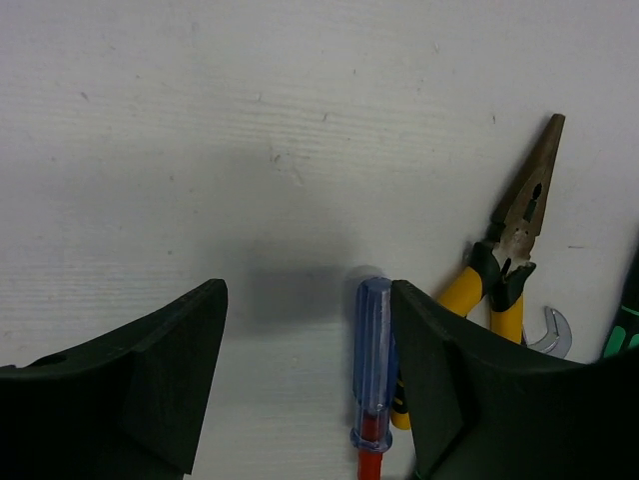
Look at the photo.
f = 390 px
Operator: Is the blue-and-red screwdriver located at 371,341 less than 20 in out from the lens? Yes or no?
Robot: yes
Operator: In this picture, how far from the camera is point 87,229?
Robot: approximately 6.2 in
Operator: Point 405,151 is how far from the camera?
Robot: approximately 6.8 in
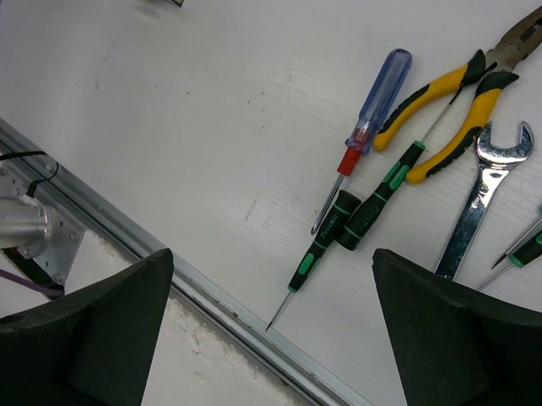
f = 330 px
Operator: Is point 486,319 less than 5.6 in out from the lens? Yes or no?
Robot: yes
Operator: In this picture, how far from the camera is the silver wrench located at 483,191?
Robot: approximately 9.1 in
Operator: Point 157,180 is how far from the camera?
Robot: approximately 14.4 in
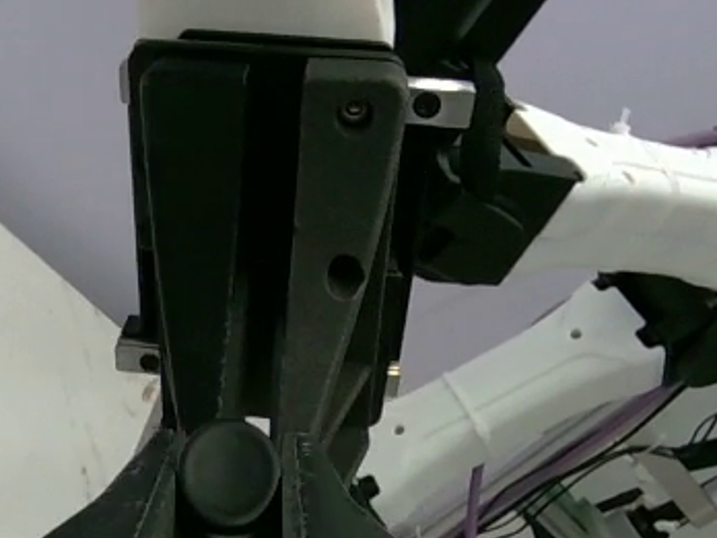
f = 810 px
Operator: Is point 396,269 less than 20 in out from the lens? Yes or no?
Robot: yes
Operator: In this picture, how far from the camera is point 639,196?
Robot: approximately 14.4 in
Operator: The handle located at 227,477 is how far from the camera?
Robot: approximately 4.5 in
